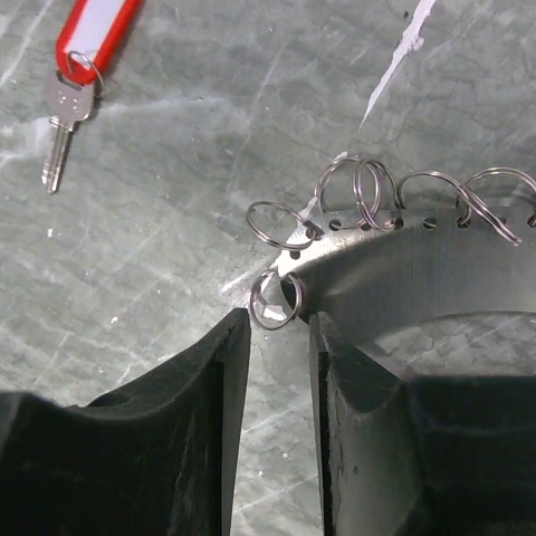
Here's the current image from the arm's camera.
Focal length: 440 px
To tow the small silver key located at (63, 112) toward the nearer side edge of the picture, do you pull it left?
=> yes
If this photo were printed on thin paper and viewed from the front, which side would the small silver key located at (63, 112) be on, left or right?
=> left
